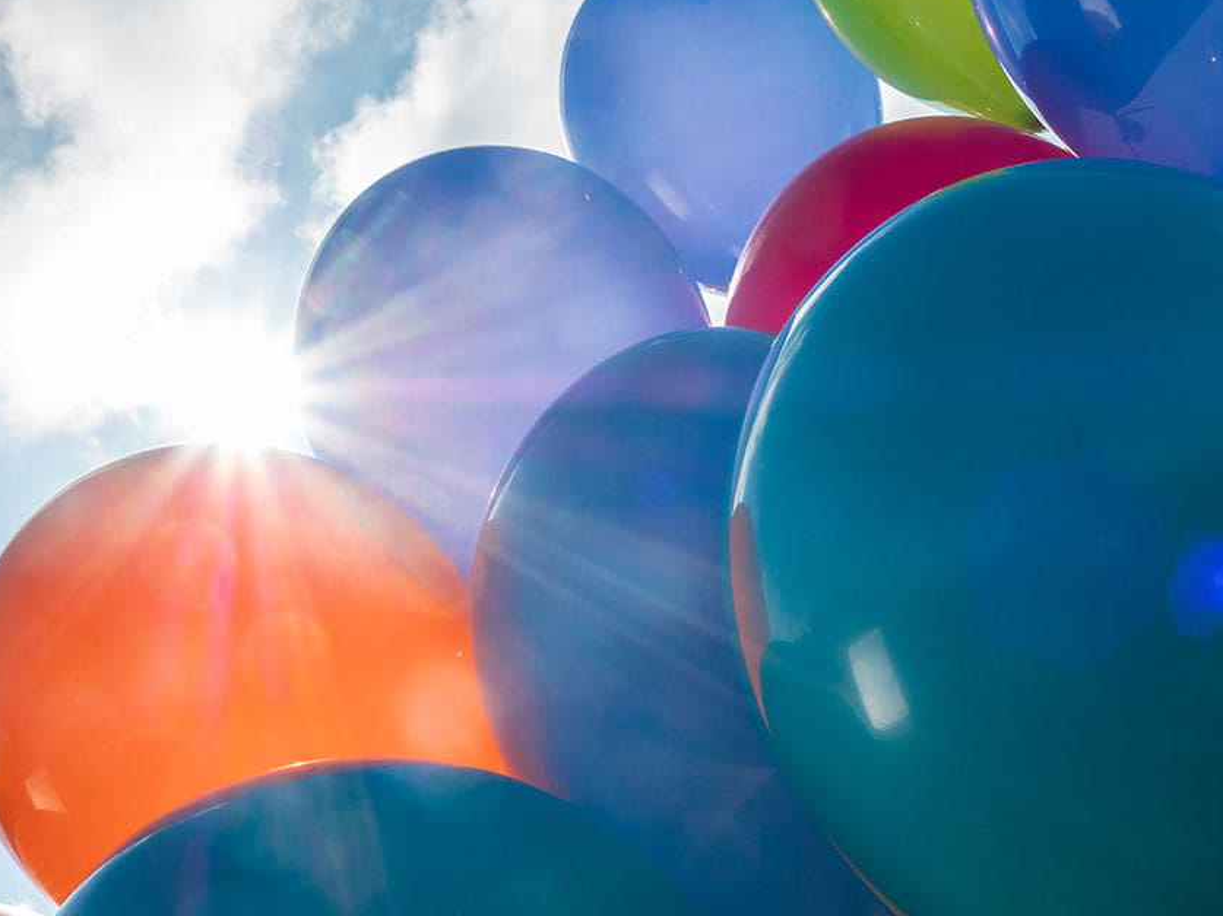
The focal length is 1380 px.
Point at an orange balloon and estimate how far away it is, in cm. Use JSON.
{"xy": [206, 644], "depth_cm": 71.3}
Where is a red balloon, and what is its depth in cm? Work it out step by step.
Location: (861, 203)
Endpoints: (725, 311), (989, 123)
Size in the image = √((989 - 725)² + (311 - 123)²) = 324 px
Physical size ≈ 20.5 cm
Depth = focal length · physical size / size in the image = 1380 · 20.5 / 324 = 87.3 cm
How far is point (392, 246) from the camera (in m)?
0.910
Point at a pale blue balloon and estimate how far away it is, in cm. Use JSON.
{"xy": [707, 85], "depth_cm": 104.1}
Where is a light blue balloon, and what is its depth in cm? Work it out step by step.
Location: (471, 320)
Endpoints: (322, 459), (611, 186)
Size in the image = √((611 - 322)² + (459 - 186)²) = 398 px
Physical size ≈ 26.1 cm
Depth = focal length · physical size / size in the image = 1380 · 26.1 / 398 = 90.5 cm
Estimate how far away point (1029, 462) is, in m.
0.522
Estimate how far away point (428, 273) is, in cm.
89.5
